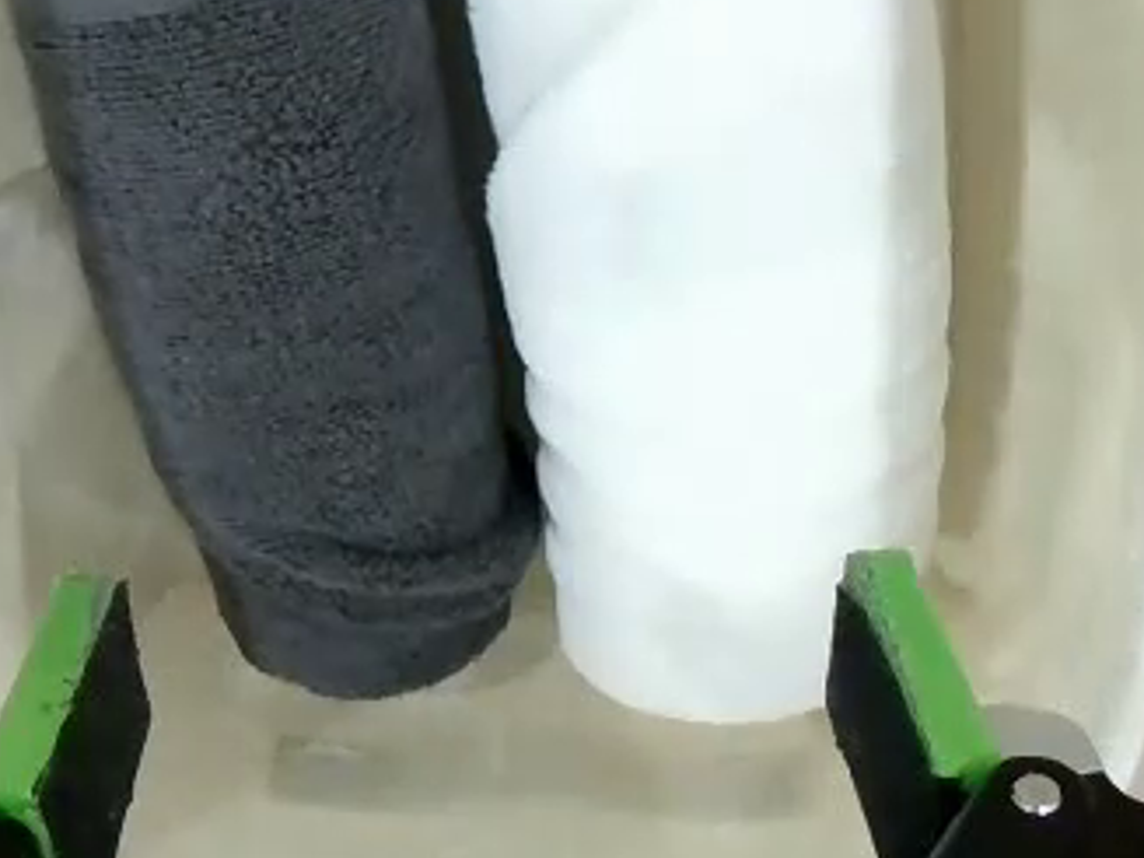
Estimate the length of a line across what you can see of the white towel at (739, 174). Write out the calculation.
Physical size: about 8.3 cm
Opposite edges: (486, 206), (941, 149)
Apparent size = sqrt((941 - 486)^2 + (206 - 149)^2) = 459 px
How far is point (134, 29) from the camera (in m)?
0.21
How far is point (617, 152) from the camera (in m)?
0.21
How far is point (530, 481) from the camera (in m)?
0.27
